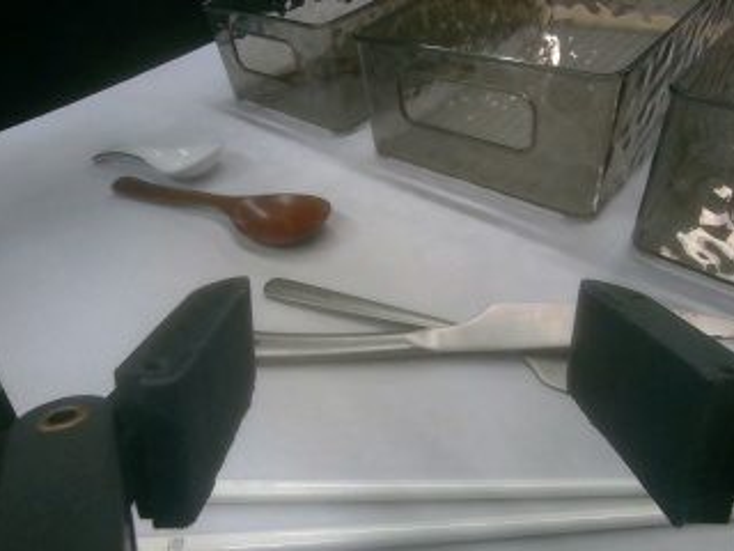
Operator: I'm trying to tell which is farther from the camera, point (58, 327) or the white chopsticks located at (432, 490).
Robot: Measured from the camera, the farther of point (58, 327) and the white chopsticks located at (432, 490) is point (58, 327).
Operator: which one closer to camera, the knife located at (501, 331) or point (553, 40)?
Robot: The knife located at (501, 331) and point (553, 40) differ in depth, and the closer of them is the knife located at (501, 331).
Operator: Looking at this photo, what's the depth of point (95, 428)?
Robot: Relative to the camera, point (95, 428) sits at a depth of 6.2 centimetres.
